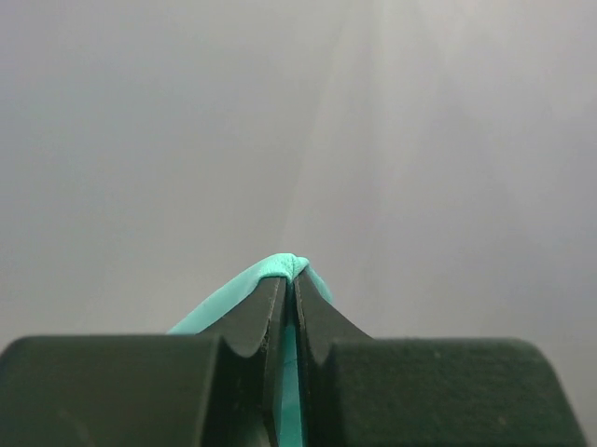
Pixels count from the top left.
the surface at (542, 64) distance from lens (m):
0.631
measured distance the surface at (413, 115) to the surface at (542, 64) (m):
0.232
the surface at (95, 269) to the surface at (66, 192) dist (m):
0.150
measured depth of the surface at (413, 115) (m):
0.770
closest between the surface at (460, 128) and the surface at (95, 269):
surface at (95, 269)
